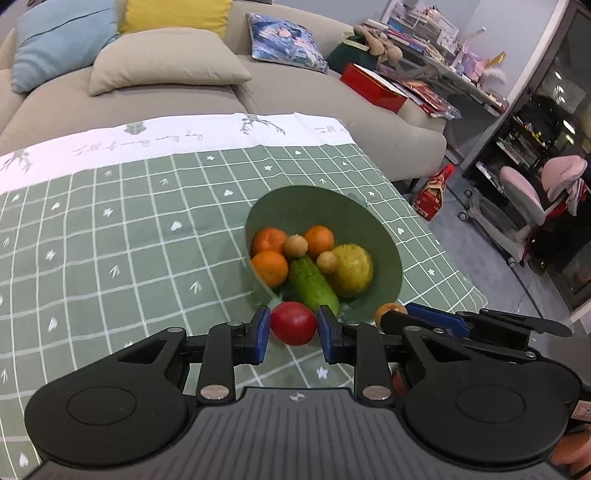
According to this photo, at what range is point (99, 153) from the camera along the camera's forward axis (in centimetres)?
39.0

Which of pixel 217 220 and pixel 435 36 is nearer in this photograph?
pixel 217 220

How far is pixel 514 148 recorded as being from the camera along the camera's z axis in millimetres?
1608

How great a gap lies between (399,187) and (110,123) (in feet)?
4.50

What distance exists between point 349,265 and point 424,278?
0.19 metres

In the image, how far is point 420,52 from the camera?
107.8 centimetres

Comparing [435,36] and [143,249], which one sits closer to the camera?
[143,249]

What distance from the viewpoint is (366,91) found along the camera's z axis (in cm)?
96.0

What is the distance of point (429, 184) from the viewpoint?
126.2 centimetres

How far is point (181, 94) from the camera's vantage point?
581mm

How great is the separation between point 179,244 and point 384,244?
269mm

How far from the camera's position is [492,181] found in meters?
1.78

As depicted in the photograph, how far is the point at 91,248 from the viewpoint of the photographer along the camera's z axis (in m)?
0.28

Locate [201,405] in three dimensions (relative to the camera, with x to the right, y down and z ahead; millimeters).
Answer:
(-23, 39, 56)

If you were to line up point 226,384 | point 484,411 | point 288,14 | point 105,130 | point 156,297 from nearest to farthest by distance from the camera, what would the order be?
point 484,411, point 226,384, point 156,297, point 105,130, point 288,14

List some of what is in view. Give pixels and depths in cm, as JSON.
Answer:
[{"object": "green cucumber", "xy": [312, 286], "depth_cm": 26.0}, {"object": "red tomato", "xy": [293, 324], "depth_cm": 14.8}, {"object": "yellow-green round fruit", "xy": [352, 269], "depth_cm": 32.7}, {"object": "pink chair", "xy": [528, 199], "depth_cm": 115.4}]

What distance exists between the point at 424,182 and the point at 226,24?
1.29 meters

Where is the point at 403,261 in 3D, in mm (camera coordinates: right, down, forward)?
(182, 25, 443)
